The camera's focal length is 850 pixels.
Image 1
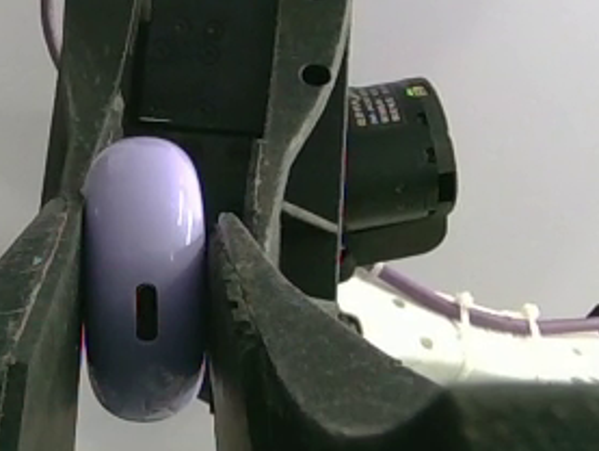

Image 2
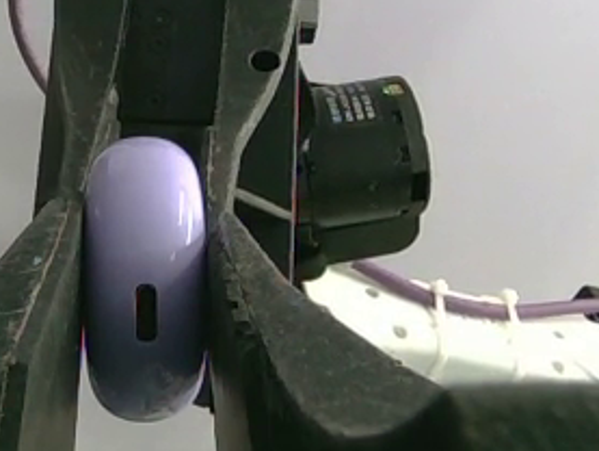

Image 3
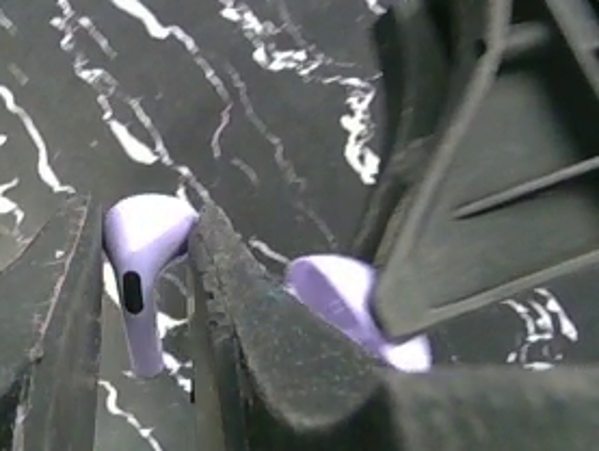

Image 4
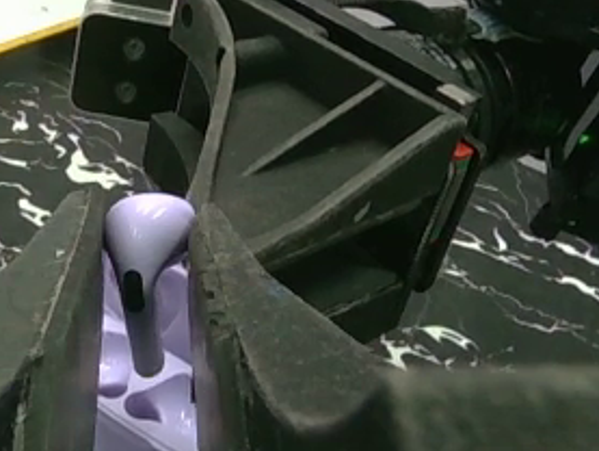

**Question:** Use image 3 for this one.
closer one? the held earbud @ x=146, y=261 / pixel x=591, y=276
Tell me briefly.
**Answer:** It's the held earbud @ x=146, y=261.

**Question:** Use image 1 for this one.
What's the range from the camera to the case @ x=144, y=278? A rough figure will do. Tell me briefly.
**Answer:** I'd say 0.13 metres.

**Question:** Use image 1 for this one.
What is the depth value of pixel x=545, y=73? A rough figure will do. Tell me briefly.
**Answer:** That's 0.73 metres.

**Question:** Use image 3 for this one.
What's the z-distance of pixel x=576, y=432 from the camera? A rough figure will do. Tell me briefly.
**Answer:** That's 0.04 metres.

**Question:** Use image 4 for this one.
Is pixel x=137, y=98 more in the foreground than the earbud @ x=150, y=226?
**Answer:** no

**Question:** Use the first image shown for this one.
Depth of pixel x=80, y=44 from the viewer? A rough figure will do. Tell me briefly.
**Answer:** That's 0.23 metres.

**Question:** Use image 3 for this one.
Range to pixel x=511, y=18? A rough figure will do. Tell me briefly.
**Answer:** The depth is 0.25 metres.

